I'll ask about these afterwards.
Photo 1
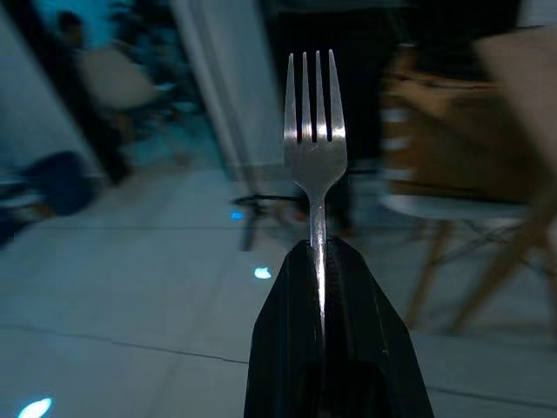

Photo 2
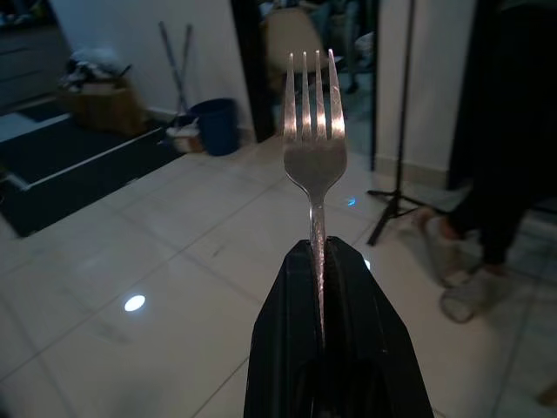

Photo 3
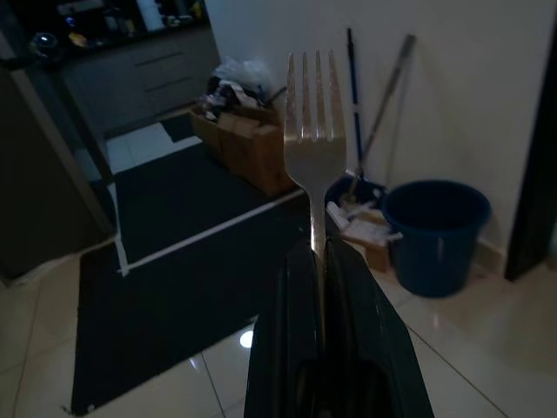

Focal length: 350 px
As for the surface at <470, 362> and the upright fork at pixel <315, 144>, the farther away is the surface at <470, 362>.
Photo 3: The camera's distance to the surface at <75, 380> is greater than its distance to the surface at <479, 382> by 23.7 centimetres.
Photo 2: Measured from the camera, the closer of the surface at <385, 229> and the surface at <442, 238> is the surface at <442, 238>.
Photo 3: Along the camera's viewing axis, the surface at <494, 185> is 95.0 centimetres out.
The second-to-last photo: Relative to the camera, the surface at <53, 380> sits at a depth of 105.2 centimetres.
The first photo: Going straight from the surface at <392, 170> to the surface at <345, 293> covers 79.1 centimetres.
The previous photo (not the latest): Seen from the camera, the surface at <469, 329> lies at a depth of 100.7 centimetres.
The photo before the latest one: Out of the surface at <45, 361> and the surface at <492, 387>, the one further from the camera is the surface at <45, 361>.
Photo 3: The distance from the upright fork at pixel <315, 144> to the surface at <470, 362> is 97.3 centimetres.
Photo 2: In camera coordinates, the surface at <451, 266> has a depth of 110.8 centimetres.
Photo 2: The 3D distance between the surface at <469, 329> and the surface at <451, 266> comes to 19.0 centimetres.
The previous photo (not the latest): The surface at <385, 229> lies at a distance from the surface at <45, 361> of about 124.2 centimetres.
